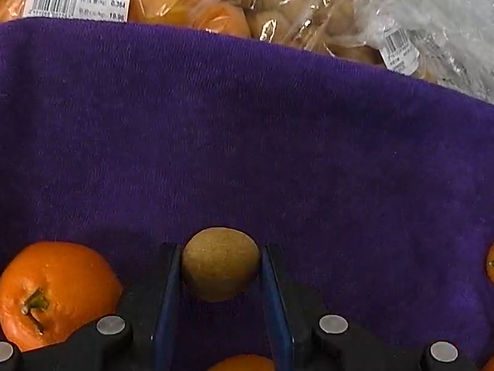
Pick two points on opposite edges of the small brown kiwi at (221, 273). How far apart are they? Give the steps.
Real span ≈ 2.5 cm
Edge pixels: (221, 227), (221, 301)
Apparent span = 301 - 227 = 74 px
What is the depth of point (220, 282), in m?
0.113
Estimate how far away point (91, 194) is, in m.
0.137
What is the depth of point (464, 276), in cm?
14.9
